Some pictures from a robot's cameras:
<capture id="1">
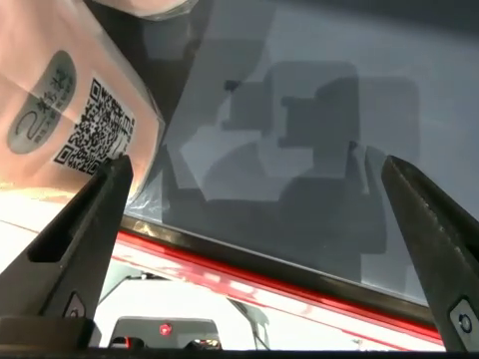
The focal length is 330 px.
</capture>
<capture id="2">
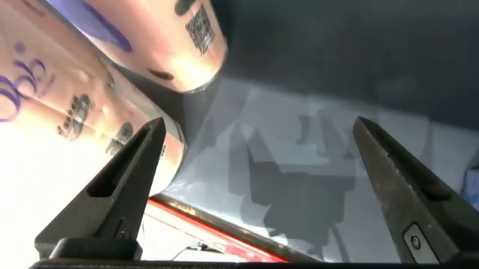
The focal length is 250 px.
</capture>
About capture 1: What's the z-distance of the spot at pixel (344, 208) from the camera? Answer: Somewhere near 182 mm.
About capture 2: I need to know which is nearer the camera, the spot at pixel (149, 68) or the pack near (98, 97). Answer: I'd say the pack near (98, 97).
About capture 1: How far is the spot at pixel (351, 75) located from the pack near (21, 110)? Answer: Approximately 164 mm.
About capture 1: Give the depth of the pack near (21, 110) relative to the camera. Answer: Around 83 mm.
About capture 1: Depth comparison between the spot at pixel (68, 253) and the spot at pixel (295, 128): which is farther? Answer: That's the spot at pixel (295, 128).
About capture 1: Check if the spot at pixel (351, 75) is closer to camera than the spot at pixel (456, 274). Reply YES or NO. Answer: NO
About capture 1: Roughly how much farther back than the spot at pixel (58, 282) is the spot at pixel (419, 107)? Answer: Something like 116 mm.
